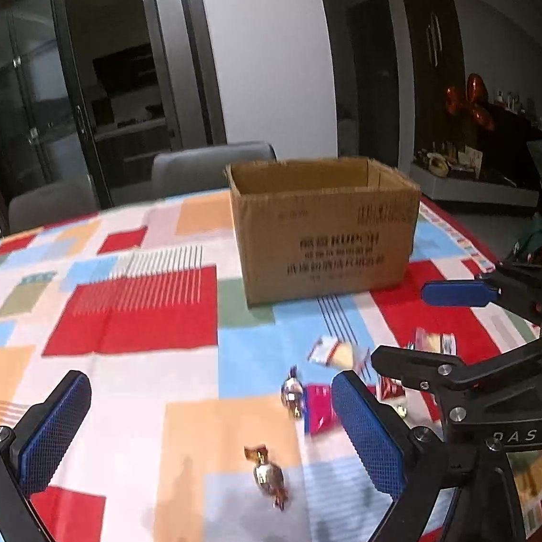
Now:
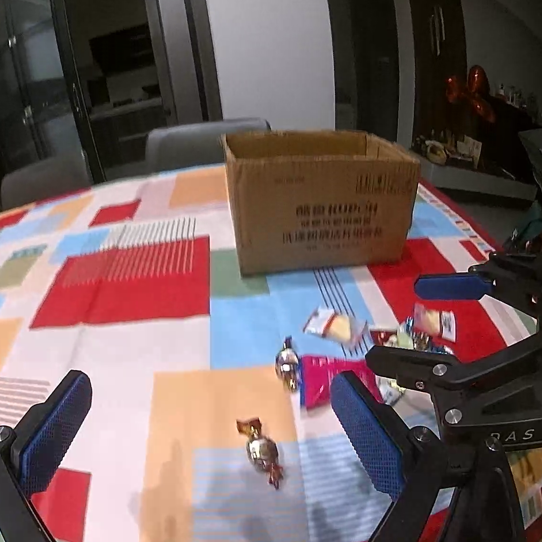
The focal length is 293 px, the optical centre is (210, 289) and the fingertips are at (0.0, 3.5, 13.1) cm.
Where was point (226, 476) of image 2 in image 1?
[235, 499]
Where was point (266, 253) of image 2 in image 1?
[272, 284]
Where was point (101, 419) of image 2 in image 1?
[115, 445]
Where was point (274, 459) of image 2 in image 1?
[280, 483]
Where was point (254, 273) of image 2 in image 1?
[260, 303]
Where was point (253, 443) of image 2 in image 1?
[260, 468]
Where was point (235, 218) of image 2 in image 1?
[241, 251]
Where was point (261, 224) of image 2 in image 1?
[266, 257]
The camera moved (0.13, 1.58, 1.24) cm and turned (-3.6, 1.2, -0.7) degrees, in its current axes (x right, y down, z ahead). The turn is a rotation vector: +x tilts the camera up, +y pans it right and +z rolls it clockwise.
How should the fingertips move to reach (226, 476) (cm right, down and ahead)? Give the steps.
In image 1: (235, 499)
Lens distortion: too large to triangulate
Depth ≈ 19.8 cm
Right of the camera ≈ 1.3 cm
Down from the camera ≈ 14.8 cm
From the fingertips = (right, down, depth) - fingertips = (1.3, 14.8, 19.8) - (0.0, 3.5, 13.1) = (1.3, 11.3, 6.7) cm
Between the fingers? no
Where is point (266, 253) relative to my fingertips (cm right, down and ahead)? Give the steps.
In image 1: (272, 284)
Lens distortion: too large to triangulate
Depth ≈ 34.4 cm
Right of the camera = (x - centre x) × depth / focal length = (266 - 210) × 34.4 / 293 = 6.6 cm
Down from the camera = (y - centre y) × depth / focal length = (253 - 289) × 34.4 / 293 = -4.2 cm
From the fingertips = (right, down, depth) - fingertips = (6.6, -4.2, 34.4) - (0.0, 3.5, 13.1) = (6.6, -7.7, 21.3) cm
Between the fingers? no
